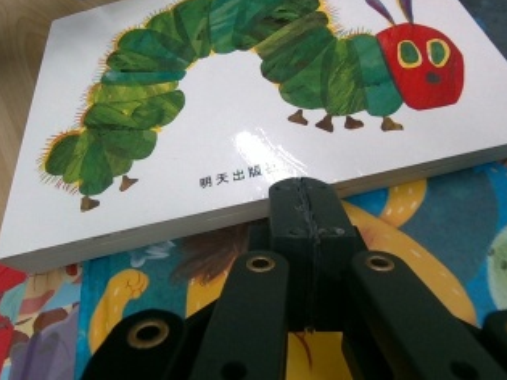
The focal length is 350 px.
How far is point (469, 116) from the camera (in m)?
0.098
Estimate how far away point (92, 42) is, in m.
0.162
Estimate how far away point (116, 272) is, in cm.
11.7
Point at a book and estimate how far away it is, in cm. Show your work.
Position in the image: (216, 99)
Edges: (21, 150), (487, 37)
Apparent size = √((487 − 21)² + (150 − 37)²) = 480 px
True size ≈ 16.3 cm
Distance = focal length × true size ÷ apparent size = 350 × 16.3 ÷ 480 = 11.9 cm
